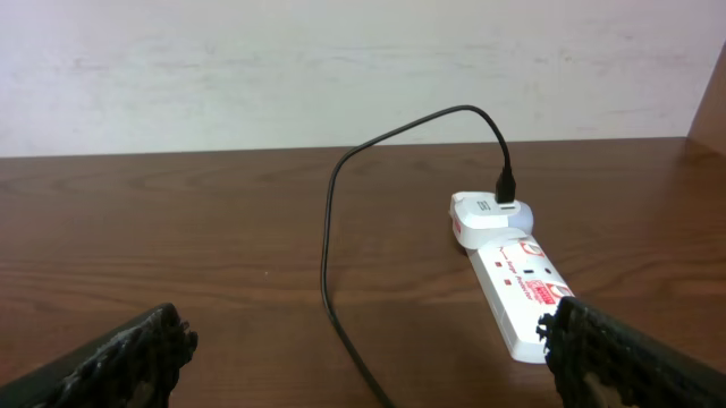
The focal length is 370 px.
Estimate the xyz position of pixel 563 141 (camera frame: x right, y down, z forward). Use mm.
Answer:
(339, -102, 609)

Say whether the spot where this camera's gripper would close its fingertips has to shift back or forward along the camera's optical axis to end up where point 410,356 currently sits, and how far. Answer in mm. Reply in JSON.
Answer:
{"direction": "forward", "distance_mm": 179}

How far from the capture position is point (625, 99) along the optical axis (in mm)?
594

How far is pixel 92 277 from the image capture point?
0.362 metres

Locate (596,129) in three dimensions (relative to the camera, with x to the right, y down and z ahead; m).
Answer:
(0.401, -0.123, 0.619)

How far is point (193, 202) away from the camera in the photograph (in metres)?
0.476

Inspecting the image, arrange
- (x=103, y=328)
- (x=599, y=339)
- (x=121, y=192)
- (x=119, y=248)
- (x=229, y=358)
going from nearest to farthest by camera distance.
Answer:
(x=599, y=339) < (x=229, y=358) < (x=103, y=328) < (x=119, y=248) < (x=121, y=192)

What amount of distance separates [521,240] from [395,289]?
0.128 metres

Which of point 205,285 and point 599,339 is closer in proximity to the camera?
point 599,339

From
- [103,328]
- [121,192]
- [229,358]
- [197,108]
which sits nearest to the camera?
[229,358]

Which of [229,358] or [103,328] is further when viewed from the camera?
[103,328]

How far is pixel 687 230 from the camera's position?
397mm

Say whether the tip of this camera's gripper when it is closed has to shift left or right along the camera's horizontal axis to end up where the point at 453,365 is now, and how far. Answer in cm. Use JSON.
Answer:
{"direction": "right", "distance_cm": 6.8}

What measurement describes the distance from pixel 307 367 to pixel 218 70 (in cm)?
45.5

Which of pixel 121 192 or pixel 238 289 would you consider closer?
pixel 238 289

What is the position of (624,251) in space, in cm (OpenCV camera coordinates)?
(26.9, 5.0, 37.1)

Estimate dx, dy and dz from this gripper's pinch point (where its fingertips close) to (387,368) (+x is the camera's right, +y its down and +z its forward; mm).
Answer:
(20, 86, 170)

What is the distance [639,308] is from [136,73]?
67.6 centimetres

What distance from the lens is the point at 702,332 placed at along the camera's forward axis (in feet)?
0.939

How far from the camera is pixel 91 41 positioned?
20.44 inches

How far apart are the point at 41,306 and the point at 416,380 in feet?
1.113

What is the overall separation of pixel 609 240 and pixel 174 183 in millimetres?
555

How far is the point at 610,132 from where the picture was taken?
622mm

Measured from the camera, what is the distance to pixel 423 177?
0.509 metres

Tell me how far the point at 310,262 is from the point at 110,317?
17.9 centimetres

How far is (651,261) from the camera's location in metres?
0.357

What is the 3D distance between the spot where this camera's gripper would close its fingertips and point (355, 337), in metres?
0.208
